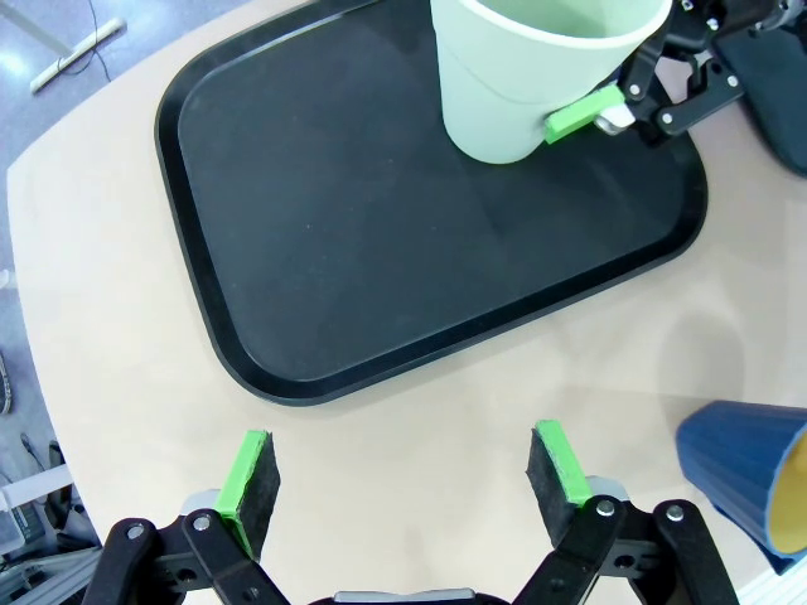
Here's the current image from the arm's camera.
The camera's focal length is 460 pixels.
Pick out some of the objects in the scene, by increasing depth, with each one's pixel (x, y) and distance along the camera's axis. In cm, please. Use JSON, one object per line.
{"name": "blue cup", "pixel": [749, 460], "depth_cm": 17.7}
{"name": "black tray", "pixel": [336, 238], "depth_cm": 27.9}

